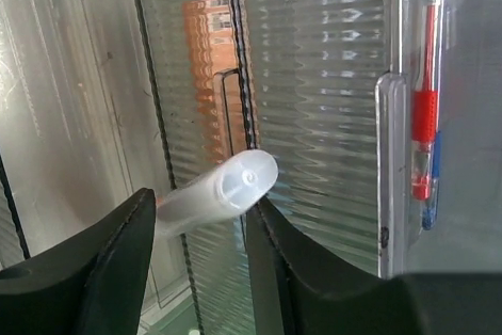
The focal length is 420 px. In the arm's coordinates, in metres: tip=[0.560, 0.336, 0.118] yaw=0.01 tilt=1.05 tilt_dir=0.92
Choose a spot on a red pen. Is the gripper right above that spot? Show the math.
Red pen: at (425, 95)
Where the gripper would land: (72, 167)
Gap right in the image ≈ 0.144 m
Gap up in the image ≈ 0.038 m
Image right, in the arm's axes = (cos(yaw), sin(yaw)) = (cos(0.01), sin(0.01)) = (1.000, 0.010)
Image up, in the arm's axes = (-sin(yaw), cos(yaw)) = (-0.010, 1.000)
Move = gap right × image right + gap up × image up = 0.144 × (1.000, 0.010) + 0.038 × (-0.010, 1.000) = (0.144, 0.039) m
Target = tip + move = (0.560, 0.336) + (0.144, 0.039) = (0.704, 0.375) m
Length of the move = √(0.144² + 0.039²) = 0.149 m
Lined up (within 0.02 m)? 0.149 ≥ 0.02, so no
